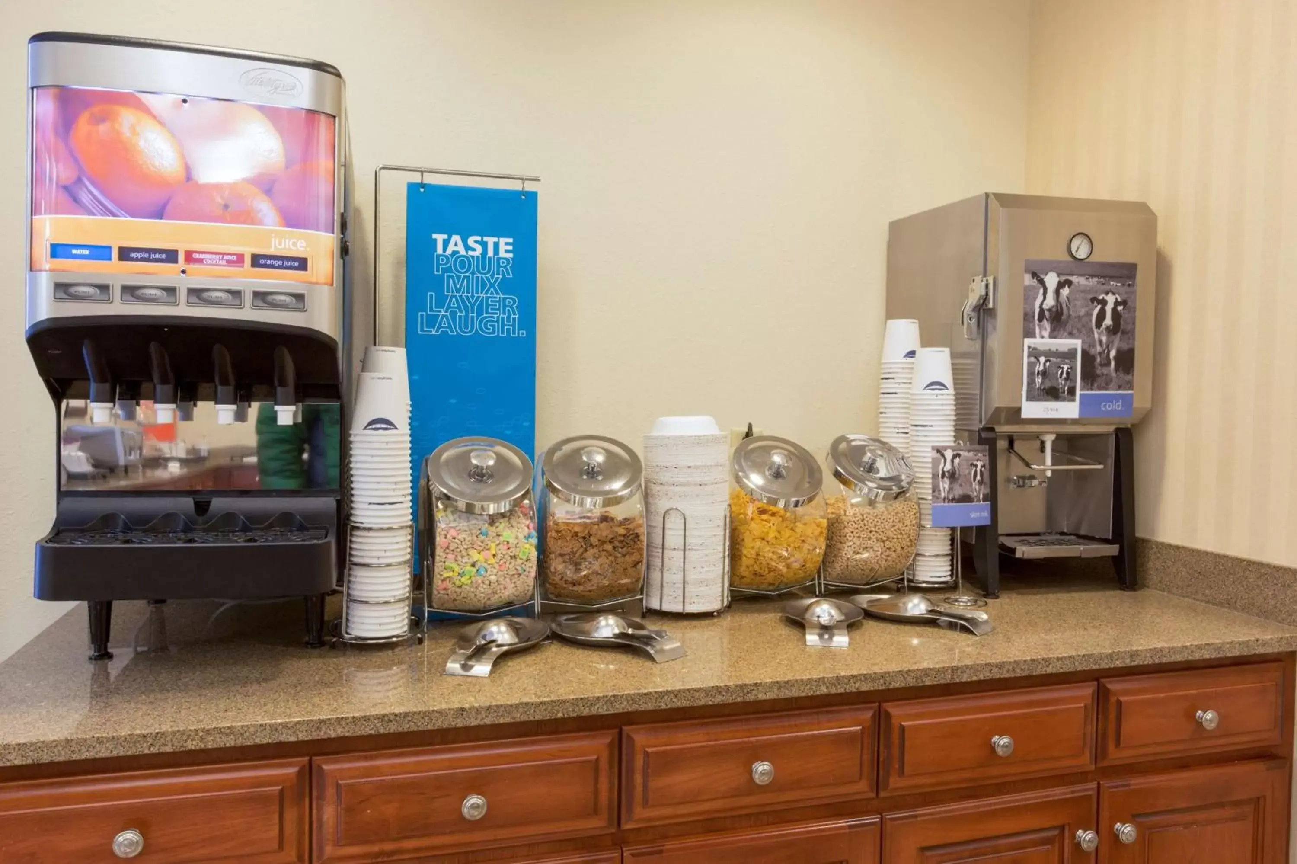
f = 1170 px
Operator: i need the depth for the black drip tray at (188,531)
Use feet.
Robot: 5.1 feet
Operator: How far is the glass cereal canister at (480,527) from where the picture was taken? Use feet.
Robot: 5.6 feet
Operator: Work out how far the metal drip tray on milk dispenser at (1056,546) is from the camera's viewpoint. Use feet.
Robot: 6.6 feet
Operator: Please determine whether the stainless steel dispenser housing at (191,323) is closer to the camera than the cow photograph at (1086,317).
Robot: Yes
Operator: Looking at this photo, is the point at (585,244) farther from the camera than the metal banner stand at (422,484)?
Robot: Yes
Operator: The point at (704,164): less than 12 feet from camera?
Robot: Yes
